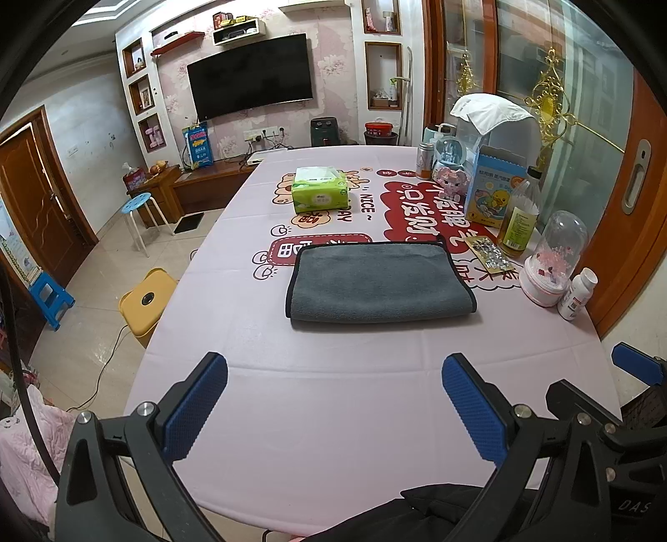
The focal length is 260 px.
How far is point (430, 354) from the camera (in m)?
0.34
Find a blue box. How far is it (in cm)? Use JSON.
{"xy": [495, 187], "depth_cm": 46.7}
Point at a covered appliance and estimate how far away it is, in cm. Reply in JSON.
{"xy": [495, 124], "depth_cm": 46.8}
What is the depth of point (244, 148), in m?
2.12
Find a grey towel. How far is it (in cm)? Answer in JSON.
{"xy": [379, 281], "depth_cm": 42.7}
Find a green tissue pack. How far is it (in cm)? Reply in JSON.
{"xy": [319, 190], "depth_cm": 57.3}
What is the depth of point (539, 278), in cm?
35.8
